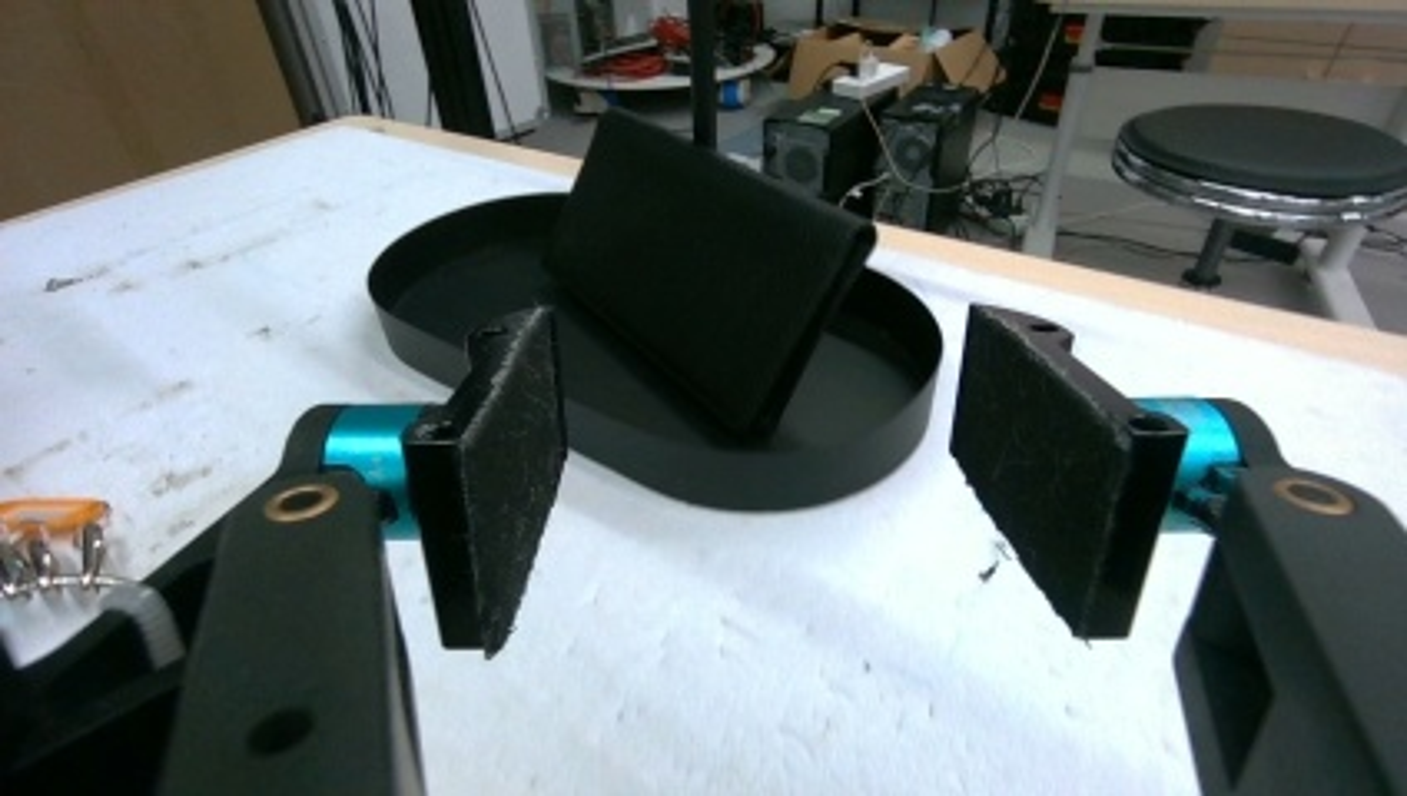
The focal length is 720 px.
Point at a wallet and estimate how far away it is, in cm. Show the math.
Position in the image: (701, 257)
Edges: (654, 364), (743, 167)
Size in pixels = sqrt((743 - 654)**2 + (364 - 167)**2) = 216 px
Actual size ~ 9.3 cm
Distance from the camera = focal length * actual size / size in pixels = 720 * 9.3 / 216 = 31.0 cm
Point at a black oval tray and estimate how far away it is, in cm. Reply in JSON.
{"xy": [456, 273], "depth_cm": 42.2}
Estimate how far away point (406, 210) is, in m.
0.51
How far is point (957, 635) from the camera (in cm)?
22.1
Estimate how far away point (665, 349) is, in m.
0.32
